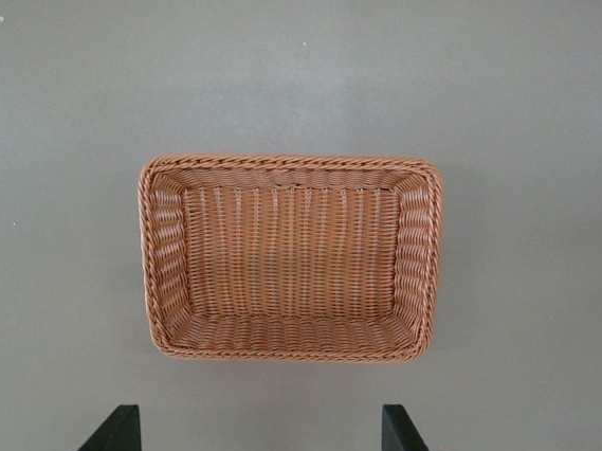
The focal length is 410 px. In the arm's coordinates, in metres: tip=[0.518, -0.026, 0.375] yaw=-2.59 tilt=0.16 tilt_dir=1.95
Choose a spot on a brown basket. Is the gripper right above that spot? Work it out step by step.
Brown basket: at (280, 256)
Where the gripper would land: (287, 236)
Offset right in the picture: about -0.010 m
Offset up in the picture: about -0.027 m
Picture right, in the arm's axes = (cos(yaw), sin(yaw)) = (cos(-2.59), sin(-2.59)) = (-0.852, -0.524)
Picture up, in the arm's axes = (-sin(yaw), cos(yaw)) = (0.524, -0.852)
Move = offset right * picture right + offset up * picture up = -0.010 * (-0.852, -0.524) + (-0.027) * (0.524, -0.852) = (-0.006, 0.028) m
Goal = tip + move = (0.518, -0.026) + (-0.006, 0.028) = (0.512, 0.002) m
Length of the move = sqrt((-0.006)^2 + 0.028^2) = 0.029 m
Lined up (within 0.02 m)? 0.029 >= 0.02, so no
